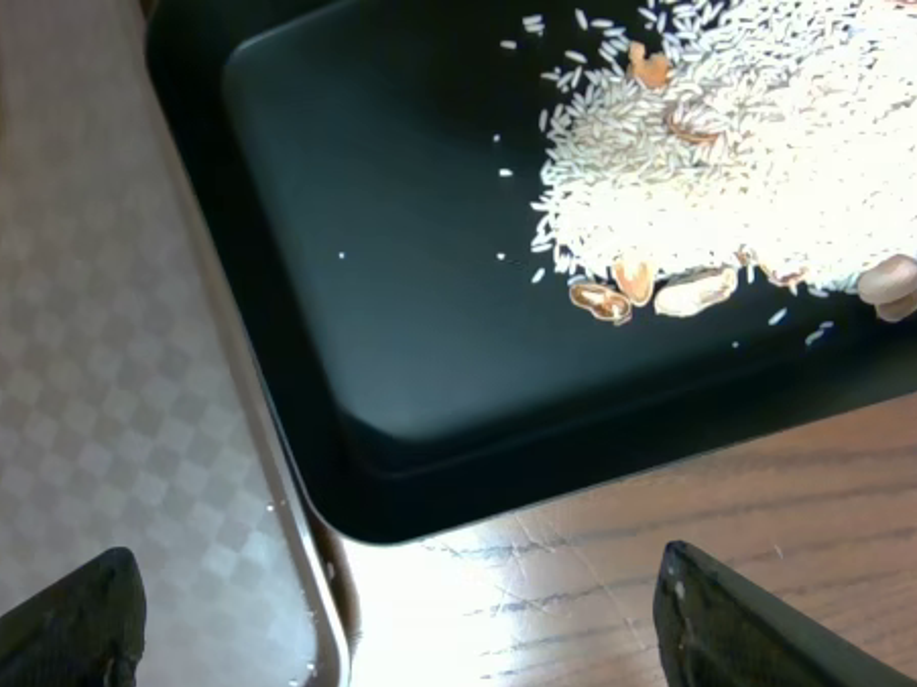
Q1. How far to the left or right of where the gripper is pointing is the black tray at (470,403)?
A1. Around 0.030 metres right.

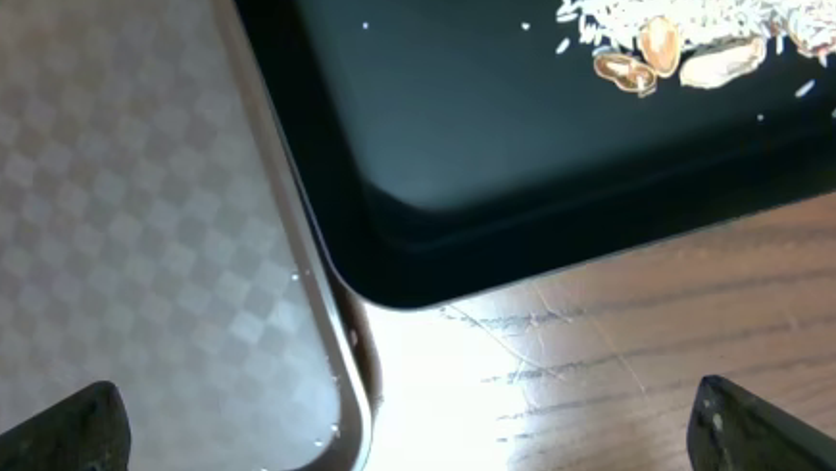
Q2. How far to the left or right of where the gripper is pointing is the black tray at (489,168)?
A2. Around 0.033 metres right.

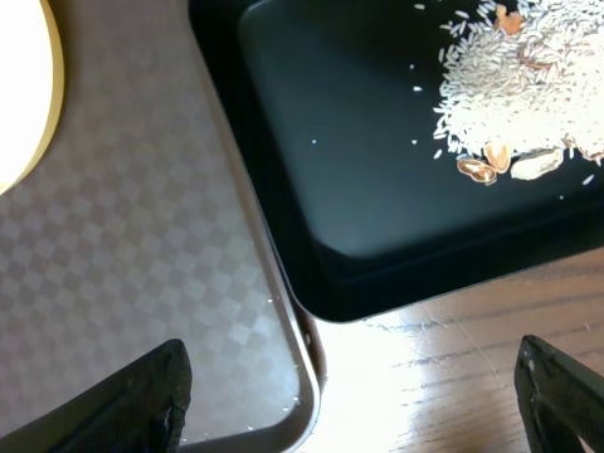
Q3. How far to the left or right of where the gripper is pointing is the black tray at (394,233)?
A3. Around 0.028 metres right.

